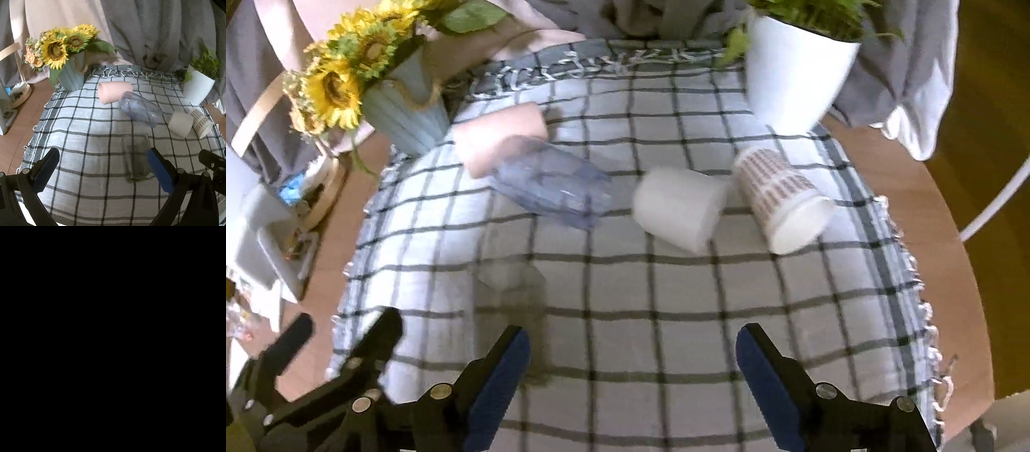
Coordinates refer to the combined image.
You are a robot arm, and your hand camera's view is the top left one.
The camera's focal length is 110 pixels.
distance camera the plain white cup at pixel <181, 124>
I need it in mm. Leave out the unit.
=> 250
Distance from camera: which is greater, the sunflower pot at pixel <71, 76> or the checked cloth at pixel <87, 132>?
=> sunflower pot
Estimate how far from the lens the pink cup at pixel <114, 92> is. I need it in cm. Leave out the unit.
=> 33.0
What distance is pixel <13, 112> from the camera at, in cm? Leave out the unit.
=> 33.0
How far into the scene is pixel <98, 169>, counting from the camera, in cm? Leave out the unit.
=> 21.7
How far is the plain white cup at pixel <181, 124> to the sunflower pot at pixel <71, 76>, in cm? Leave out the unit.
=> 39.8
